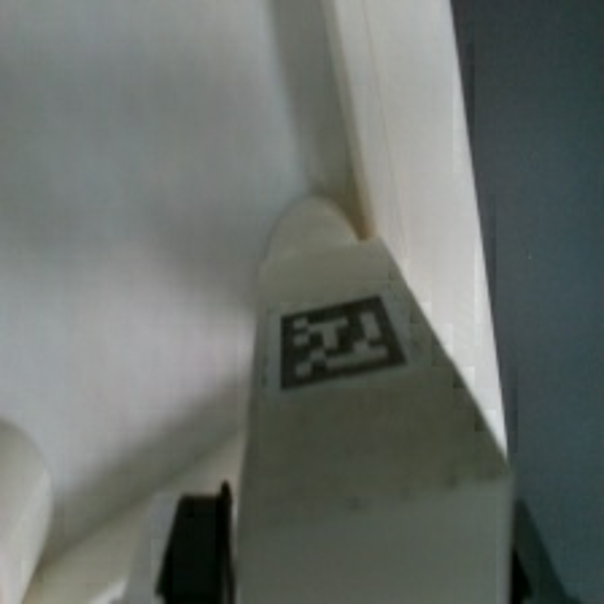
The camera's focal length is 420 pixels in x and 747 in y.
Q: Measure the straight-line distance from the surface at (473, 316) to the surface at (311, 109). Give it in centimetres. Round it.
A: About 6 cm.
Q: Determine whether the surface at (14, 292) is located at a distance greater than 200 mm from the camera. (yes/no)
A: no
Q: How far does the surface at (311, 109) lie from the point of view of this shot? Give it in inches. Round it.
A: Its depth is about 5 in.
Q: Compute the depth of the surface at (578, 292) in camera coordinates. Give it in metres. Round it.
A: Roughly 0.15 m.
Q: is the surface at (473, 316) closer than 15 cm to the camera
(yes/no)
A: yes
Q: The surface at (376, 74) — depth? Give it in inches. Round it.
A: That's 4 in.
